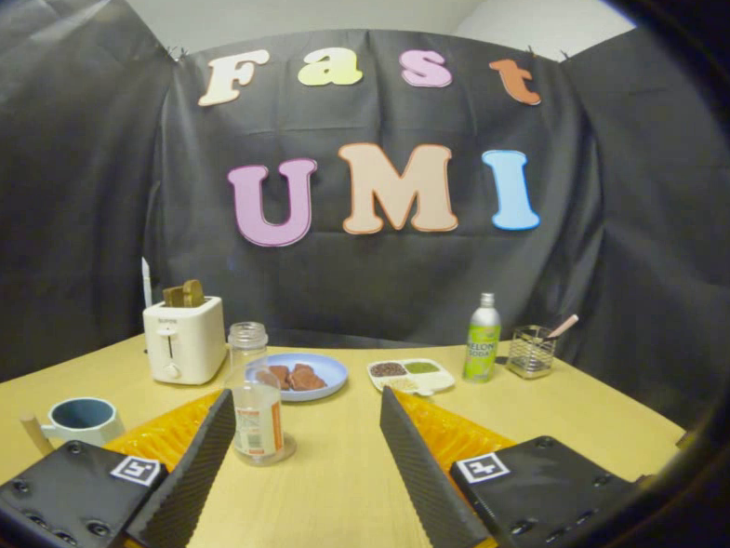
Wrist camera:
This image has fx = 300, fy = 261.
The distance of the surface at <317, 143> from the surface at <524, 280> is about 31 inches.
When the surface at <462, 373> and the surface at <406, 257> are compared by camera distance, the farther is the surface at <406, 257>.
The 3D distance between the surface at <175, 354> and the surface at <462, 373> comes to 22 inches.
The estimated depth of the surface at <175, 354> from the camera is 18 inches.
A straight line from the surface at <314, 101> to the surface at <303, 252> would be 24 inches long.
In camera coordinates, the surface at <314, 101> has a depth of 35 inches.
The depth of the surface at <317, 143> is 35 inches.
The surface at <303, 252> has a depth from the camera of 35 inches.
